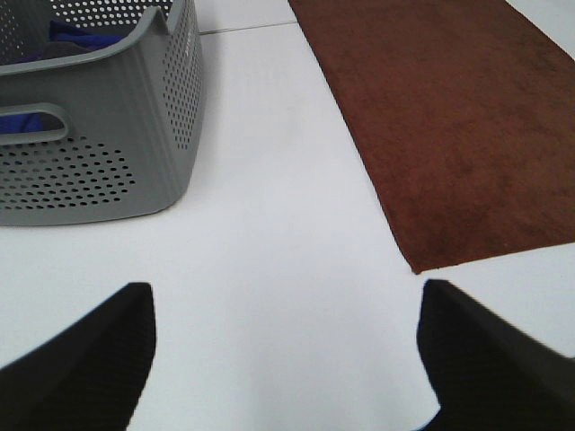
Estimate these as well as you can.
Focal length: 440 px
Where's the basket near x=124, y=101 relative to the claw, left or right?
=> left
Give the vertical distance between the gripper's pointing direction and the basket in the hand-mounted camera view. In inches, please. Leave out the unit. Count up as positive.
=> 0.7
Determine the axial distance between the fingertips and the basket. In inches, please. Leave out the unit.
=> 9.7
